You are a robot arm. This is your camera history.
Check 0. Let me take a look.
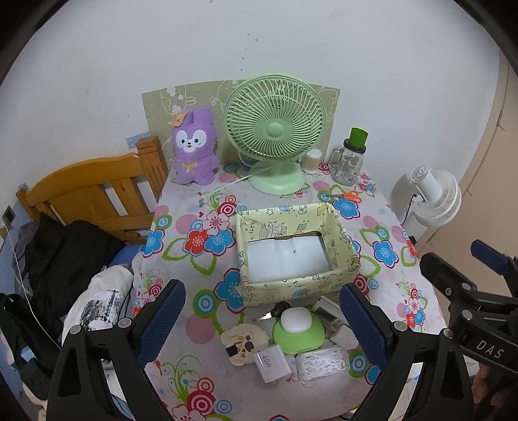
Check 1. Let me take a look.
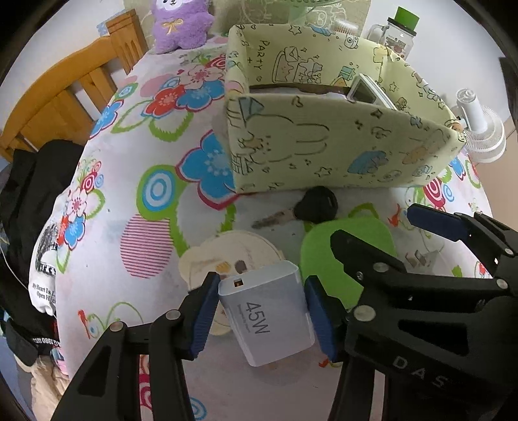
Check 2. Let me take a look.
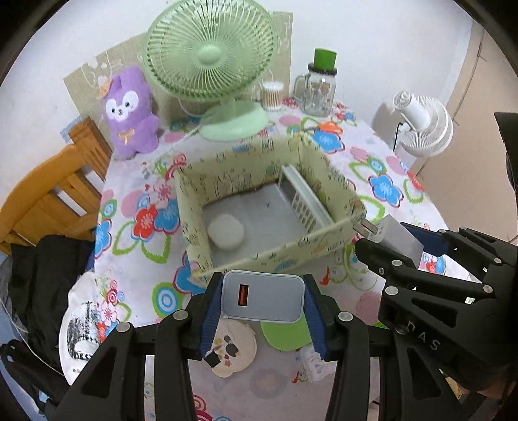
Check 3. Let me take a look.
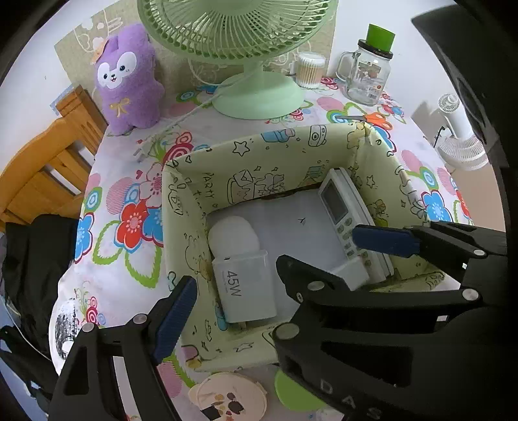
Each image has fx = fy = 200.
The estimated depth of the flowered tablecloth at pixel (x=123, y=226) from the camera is 23.2 cm.
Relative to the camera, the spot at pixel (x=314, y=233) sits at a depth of 21.7 cm.
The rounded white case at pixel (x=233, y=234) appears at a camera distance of 19.5 cm.
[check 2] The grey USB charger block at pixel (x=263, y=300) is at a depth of 10.5 cm.
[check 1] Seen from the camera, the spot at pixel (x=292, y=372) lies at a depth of 12.8 cm.
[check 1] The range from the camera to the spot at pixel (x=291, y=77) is 18.5 cm.
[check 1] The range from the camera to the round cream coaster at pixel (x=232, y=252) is 14.7 cm.
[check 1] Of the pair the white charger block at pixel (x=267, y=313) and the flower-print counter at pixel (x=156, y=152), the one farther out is the flower-print counter.
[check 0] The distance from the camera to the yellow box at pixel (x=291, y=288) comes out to 30.4 cm.
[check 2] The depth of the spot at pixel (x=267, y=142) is 26.2 cm.
